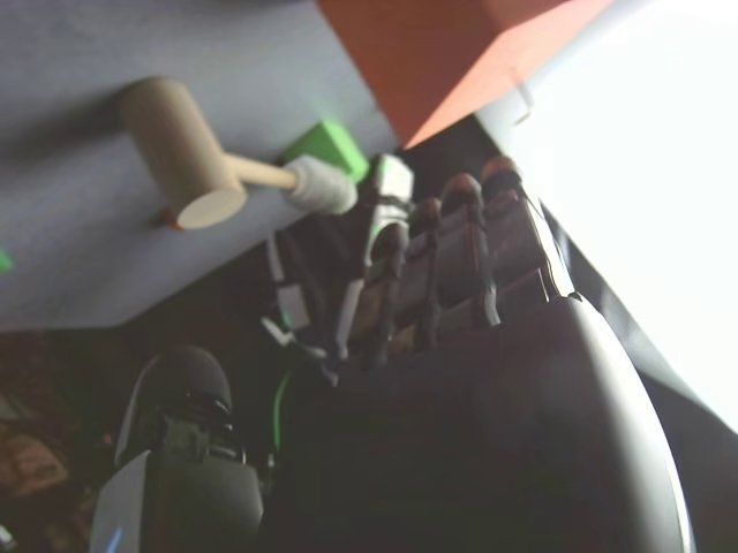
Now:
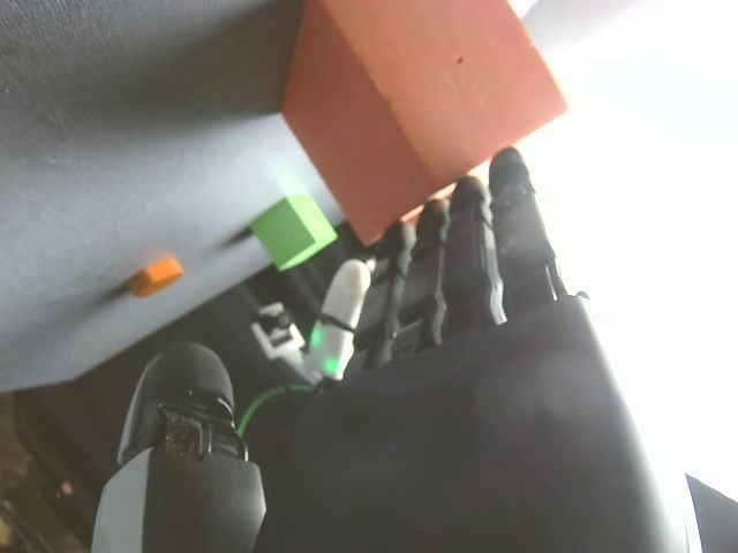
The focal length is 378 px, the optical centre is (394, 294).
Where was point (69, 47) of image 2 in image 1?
out of view
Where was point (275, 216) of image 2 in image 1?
[309, 145]
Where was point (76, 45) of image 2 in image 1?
out of view
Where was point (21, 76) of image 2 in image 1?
out of view
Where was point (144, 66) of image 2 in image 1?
out of view
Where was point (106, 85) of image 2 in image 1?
out of view
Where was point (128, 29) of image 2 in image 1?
out of view
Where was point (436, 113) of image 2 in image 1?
out of view
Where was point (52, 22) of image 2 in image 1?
out of view
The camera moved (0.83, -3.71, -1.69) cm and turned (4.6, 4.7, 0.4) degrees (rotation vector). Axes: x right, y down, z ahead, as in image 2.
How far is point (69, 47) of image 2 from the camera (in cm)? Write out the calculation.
In image 1: out of view, so can't triangulate
Depth ≈ 12.2 cm
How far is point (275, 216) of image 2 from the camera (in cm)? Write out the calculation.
In image 1: (309, 145)
Lens distortion: small
Without the rotation = (309, 145) rotated by (-4.6, -4.7, -0.4) degrees = (278, 177)
Shift in y = 177 - 216 = -39 px
Pixels from centre = 177 - 294 = -117 px
Depth = (focal length × move down - pixels from centre × move ahead) / shift = (378 × (-3.71) - (-117) × (-1.69)) / (-39) = (-1402.38 - 197.73) / (-39) = -1600.11 / (-39) = 41.0 cm
